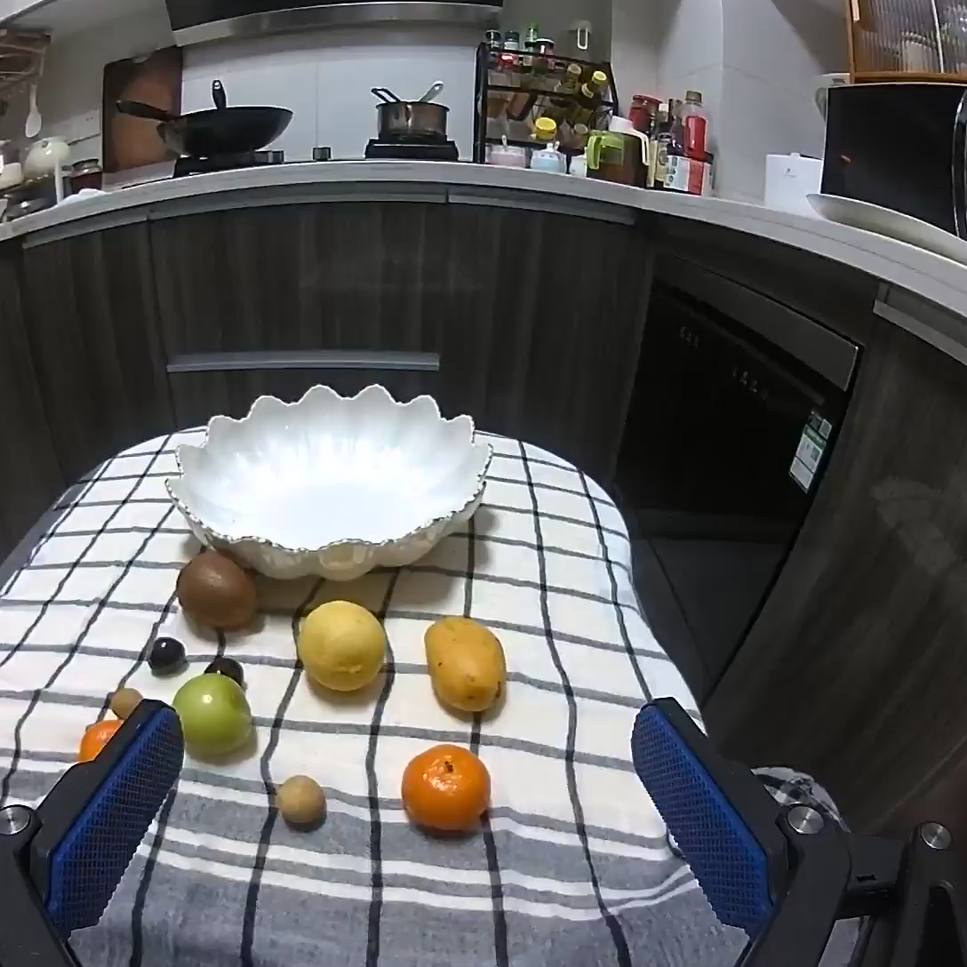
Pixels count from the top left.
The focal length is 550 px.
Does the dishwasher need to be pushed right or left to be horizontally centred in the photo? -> left
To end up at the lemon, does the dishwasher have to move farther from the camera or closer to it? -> closer
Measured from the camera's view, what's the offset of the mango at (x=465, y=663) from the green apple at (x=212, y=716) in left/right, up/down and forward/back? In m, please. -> right: 0.144 m, then up: 0.023 m, then forward: 0.047 m
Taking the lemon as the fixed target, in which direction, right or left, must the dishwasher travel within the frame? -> left
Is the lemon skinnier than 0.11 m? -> yes
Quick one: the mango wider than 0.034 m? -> yes
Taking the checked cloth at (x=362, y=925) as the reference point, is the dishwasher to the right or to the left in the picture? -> right
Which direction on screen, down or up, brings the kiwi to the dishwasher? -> up
